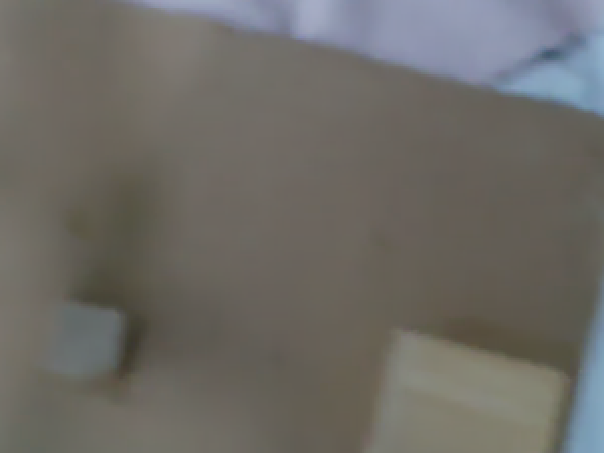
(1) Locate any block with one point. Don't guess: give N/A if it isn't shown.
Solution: (468,427)
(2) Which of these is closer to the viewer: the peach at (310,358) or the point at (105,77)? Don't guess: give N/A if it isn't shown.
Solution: N/A
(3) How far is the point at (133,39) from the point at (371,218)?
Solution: Around 0.14m, point to point.
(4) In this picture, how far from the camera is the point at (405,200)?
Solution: The depth is 0.41m.
